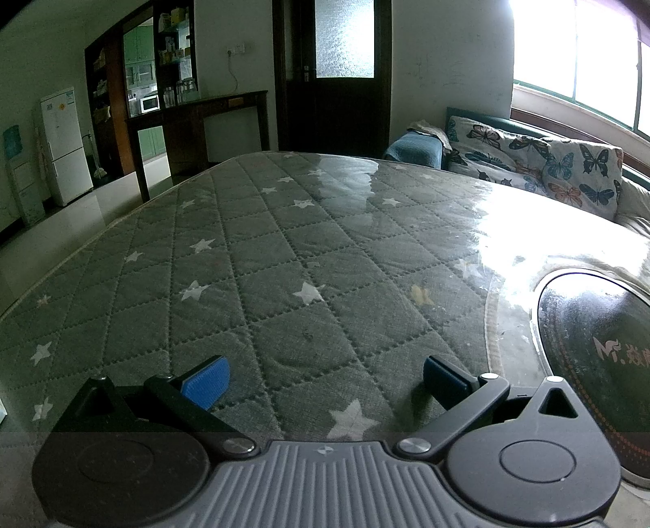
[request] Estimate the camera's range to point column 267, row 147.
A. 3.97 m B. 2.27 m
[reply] B. 2.27 m
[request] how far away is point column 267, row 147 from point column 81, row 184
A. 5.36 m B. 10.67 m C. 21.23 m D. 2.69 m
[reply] D. 2.69 m
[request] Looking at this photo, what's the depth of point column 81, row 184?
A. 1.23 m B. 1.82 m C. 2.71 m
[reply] C. 2.71 m
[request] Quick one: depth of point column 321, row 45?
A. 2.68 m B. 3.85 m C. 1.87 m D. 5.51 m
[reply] C. 1.87 m
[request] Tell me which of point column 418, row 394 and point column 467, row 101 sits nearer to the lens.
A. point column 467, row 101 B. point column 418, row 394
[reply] B. point column 418, row 394
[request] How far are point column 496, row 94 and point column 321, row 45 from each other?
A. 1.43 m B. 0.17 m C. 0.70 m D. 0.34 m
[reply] A. 1.43 m
